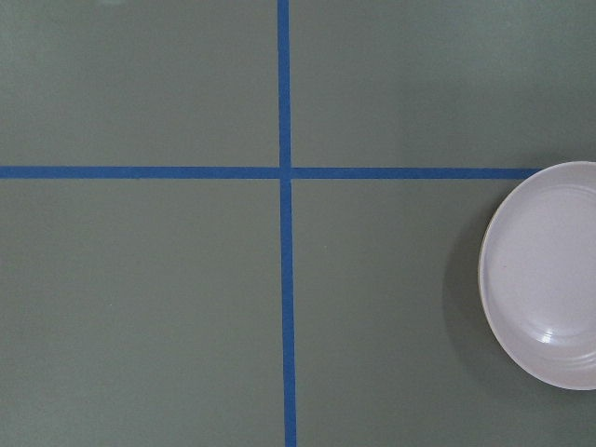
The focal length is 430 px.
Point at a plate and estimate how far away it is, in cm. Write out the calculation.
Location: (536, 267)
Edges: (537, 173), (537, 377)
Apparent span = 377 - 173 = 204 px
True span ~ 17.5 cm
Distance = focal length * true span / apparent span = 430 * 17.5 / 204 = 36.9 cm
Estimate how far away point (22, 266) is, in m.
0.349
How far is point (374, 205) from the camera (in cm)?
38.2
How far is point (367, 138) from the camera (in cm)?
38.2
